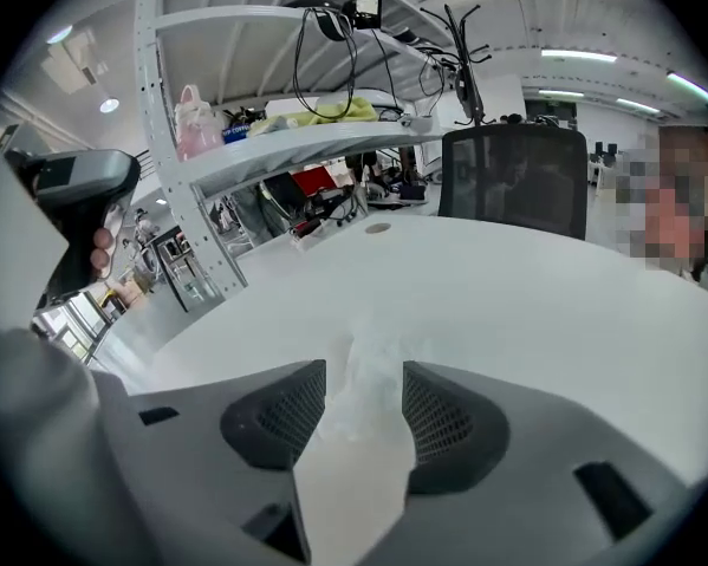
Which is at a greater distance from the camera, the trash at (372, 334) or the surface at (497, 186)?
The surface at (497, 186)
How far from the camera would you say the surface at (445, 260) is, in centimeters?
23.1 cm
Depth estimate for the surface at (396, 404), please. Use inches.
4.9 in
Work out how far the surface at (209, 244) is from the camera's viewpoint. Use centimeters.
31.4 cm
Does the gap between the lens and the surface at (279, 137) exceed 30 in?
No
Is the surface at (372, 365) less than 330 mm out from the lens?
Yes
